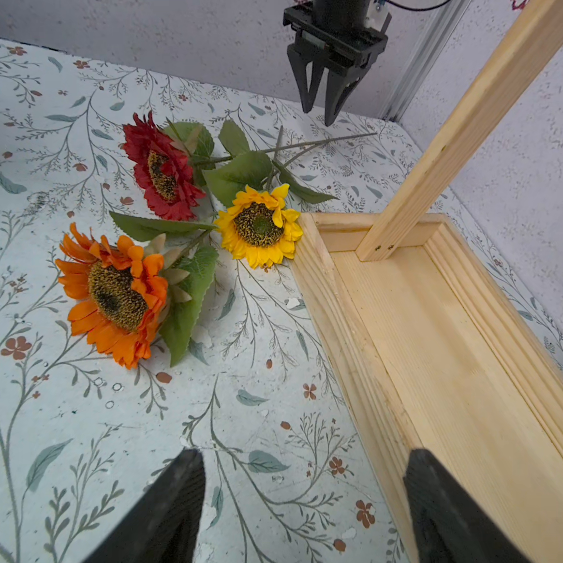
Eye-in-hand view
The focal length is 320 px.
| the sunflower @ [261, 230] depth from viewpoint | 33 centimeters |
| lateral move to align with the sunflower @ [261, 230] | left: 5 centimeters |
